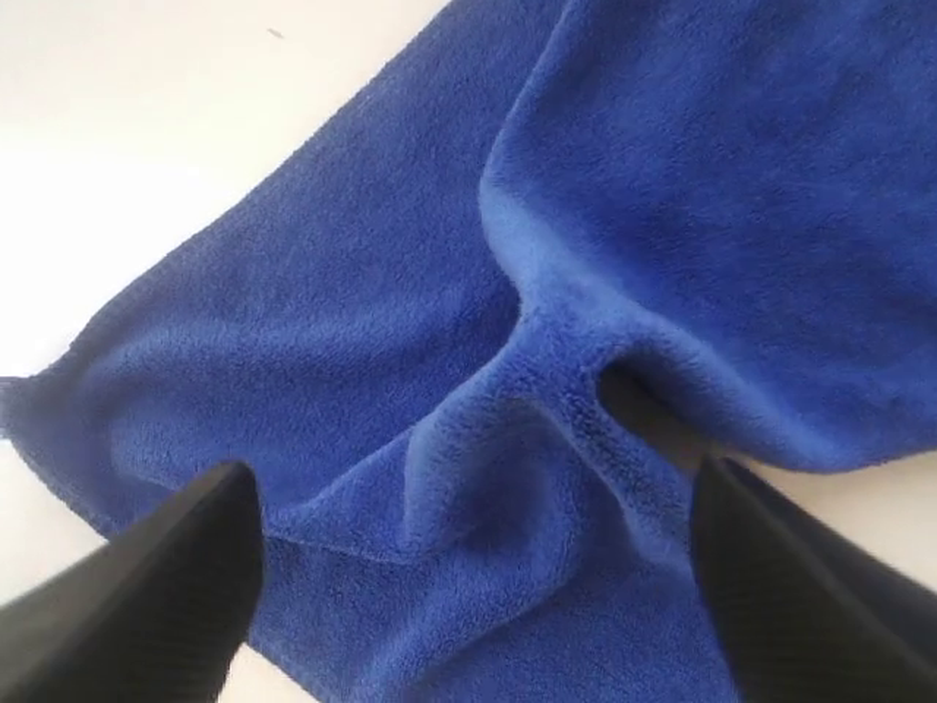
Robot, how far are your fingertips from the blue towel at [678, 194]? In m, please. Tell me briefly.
roughly 0.12 m
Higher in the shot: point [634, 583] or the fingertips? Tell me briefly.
The fingertips are higher in the shot.
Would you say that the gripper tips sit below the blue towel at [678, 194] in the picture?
yes
